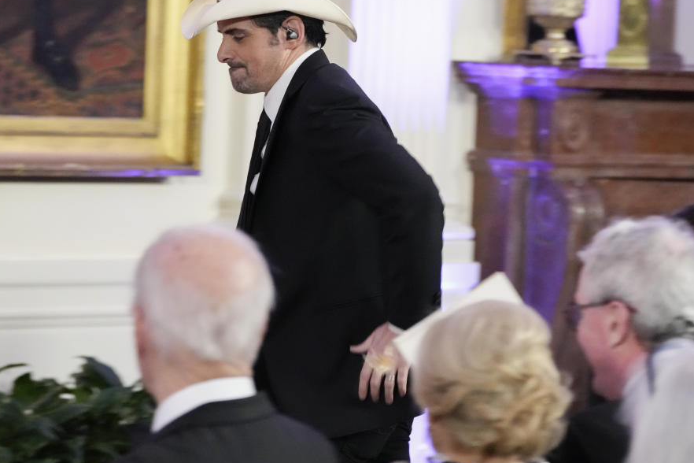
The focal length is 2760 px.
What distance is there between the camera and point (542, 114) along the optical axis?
11.2 meters

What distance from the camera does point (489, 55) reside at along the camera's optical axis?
11.8 metres

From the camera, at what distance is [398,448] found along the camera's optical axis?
710cm

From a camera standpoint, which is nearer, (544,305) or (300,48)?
(300,48)

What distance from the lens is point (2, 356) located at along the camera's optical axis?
10353mm

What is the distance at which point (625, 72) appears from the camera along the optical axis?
11.1m

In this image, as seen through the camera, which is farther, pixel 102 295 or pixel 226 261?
pixel 102 295

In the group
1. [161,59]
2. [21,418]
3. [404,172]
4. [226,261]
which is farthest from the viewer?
[161,59]

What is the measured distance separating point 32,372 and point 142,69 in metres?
1.22

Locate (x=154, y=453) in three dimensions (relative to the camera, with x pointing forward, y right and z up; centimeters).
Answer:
(384, -27, -31)

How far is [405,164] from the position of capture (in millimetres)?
6418

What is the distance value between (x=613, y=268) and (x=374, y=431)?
1.59 metres

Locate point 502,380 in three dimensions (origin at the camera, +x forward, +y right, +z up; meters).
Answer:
(4.27, 0.24, -0.23)

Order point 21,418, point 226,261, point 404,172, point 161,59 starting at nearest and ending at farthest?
point 226,261, point 404,172, point 21,418, point 161,59

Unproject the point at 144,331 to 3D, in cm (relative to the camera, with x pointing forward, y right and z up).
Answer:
(394, -29, -14)

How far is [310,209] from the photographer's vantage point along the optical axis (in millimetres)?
6767

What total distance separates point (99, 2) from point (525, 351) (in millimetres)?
6228

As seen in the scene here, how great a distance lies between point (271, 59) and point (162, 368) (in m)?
3.09

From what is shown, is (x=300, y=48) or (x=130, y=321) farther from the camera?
(x=130, y=321)

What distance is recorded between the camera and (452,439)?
4334 millimetres

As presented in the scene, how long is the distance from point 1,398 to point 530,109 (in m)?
3.78

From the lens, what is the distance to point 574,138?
1120 cm

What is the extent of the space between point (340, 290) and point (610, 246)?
4.64ft
